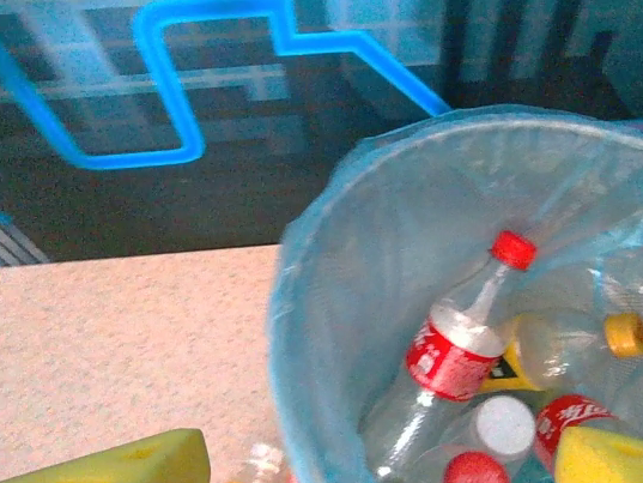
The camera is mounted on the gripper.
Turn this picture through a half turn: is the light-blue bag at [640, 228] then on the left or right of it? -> Left
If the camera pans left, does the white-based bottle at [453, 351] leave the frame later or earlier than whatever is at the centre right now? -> Earlier
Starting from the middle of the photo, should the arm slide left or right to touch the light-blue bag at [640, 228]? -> Right
